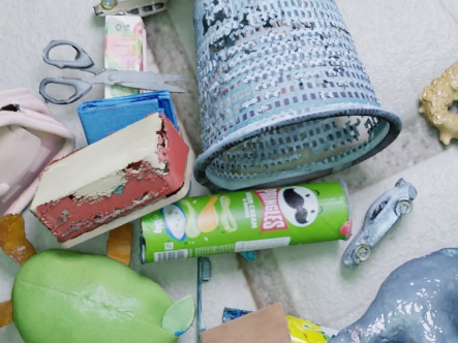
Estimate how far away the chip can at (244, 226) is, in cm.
105.4
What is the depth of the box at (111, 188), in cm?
101.0
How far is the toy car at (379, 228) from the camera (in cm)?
108.0
